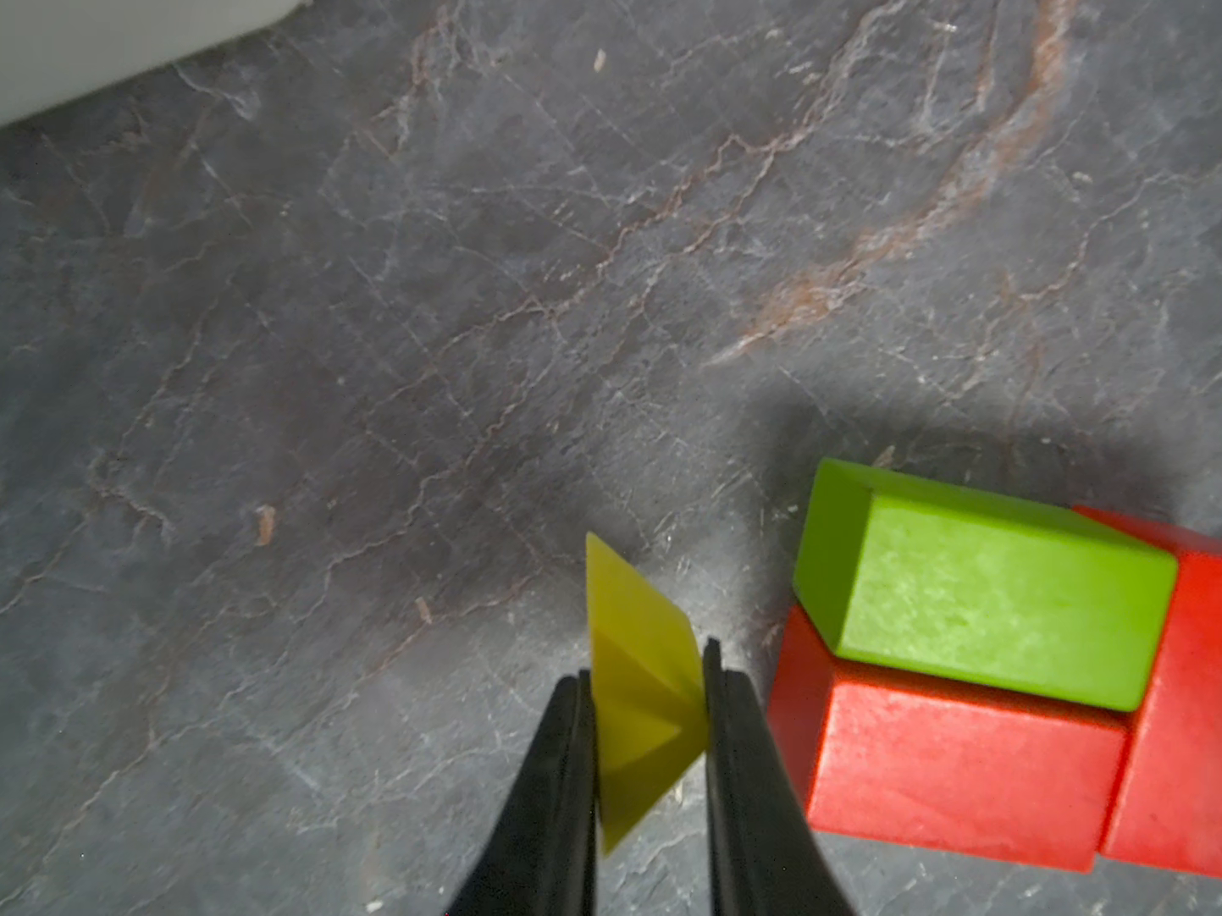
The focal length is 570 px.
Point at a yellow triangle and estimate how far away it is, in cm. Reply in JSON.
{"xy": [647, 656], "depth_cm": 9.3}
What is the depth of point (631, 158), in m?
0.123
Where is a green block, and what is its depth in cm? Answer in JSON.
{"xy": [957, 582], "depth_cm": 10.4}
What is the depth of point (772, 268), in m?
0.126
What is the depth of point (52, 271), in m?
0.120
